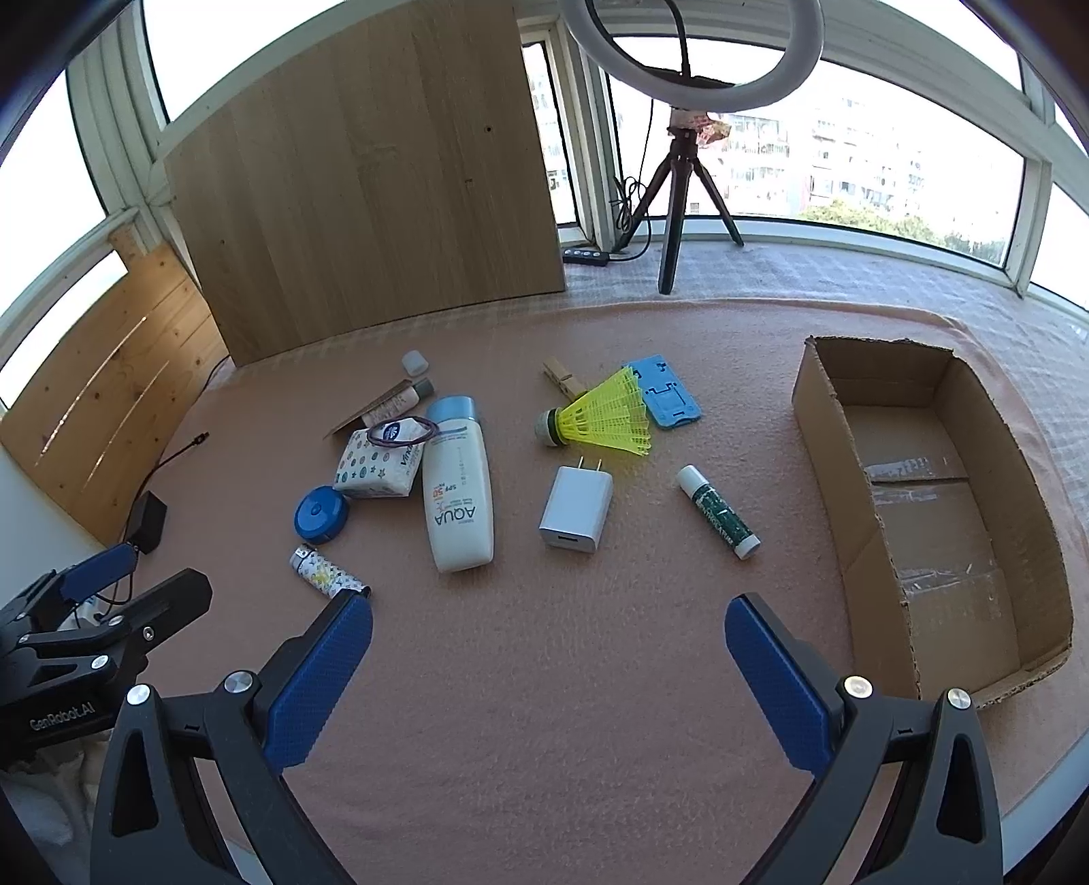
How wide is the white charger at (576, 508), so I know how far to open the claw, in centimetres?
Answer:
3.6 cm.
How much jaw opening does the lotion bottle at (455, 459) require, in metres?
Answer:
0.045 m.
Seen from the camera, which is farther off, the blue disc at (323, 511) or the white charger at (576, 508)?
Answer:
The blue disc.
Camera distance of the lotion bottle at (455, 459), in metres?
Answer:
0.281 m.
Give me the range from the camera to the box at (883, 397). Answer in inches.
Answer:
10.2 in.
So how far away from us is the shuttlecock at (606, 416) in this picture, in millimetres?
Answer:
261 mm.
